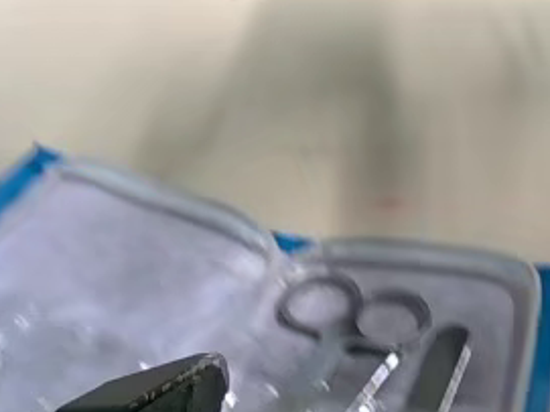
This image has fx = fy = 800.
The depth of pixel (86, 177) minus the depth of pixel (536, 323) comes out to 5.8 cm.
The image puts pixel (445, 53) at a depth of 38.9 cm.
As far as I can tell, pixel (179, 78) is 38.6 cm from the camera.
The distance between the lens and pixel (67, 189) is 27.1 cm.
Measured from the camera, the closer of pixel (471, 283) and pixel (484, 100) is pixel (471, 283).
